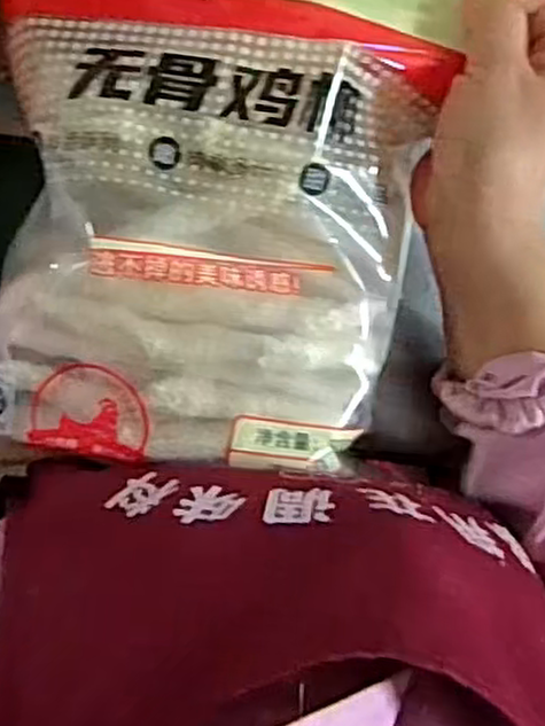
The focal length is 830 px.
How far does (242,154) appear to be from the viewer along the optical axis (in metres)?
0.360

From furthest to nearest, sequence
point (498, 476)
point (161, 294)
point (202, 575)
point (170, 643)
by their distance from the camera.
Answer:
1. point (498, 476)
2. point (161, 294)
3. point (202, 575)
4. point (170, 643)

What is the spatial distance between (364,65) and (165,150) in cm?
9.9

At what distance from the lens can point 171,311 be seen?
14.13 inches

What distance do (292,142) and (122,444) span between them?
15.3cm

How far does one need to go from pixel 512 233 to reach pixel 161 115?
0.163m

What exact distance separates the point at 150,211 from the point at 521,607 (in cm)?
22.1

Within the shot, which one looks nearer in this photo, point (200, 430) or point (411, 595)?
point (411, 595)

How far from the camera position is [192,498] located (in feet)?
1.098

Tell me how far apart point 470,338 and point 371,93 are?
125mm

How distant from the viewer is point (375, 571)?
27.2 cm

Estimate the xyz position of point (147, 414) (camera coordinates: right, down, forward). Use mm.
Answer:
(-55, 23, 363)

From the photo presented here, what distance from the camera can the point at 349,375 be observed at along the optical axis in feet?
1.281

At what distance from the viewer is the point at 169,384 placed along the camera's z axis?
363mm

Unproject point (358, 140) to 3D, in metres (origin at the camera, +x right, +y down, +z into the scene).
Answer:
(0.039, -0.102, 0.375)

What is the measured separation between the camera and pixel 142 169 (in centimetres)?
35.9

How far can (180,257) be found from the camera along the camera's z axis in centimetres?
35.6

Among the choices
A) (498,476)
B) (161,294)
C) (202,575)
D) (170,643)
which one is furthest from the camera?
(498,476)

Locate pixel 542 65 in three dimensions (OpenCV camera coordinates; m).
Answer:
(0.123, -0.136, 0.378)

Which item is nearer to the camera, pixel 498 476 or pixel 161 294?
pixel 161 294

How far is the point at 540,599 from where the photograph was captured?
331mm

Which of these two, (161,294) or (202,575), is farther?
(161,294)

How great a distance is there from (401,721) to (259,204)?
0.216 m
